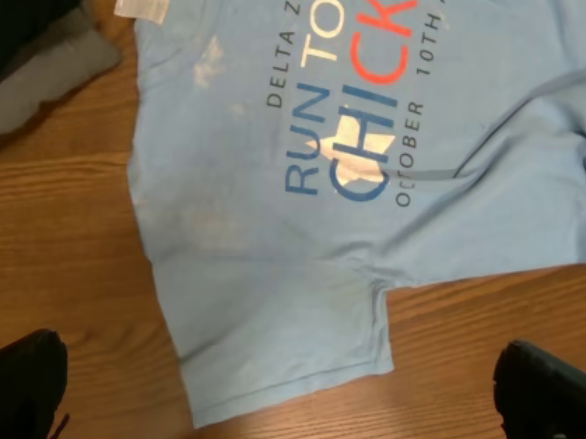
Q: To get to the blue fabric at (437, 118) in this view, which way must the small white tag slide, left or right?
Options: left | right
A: right
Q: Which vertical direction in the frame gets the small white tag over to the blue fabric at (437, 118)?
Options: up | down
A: down
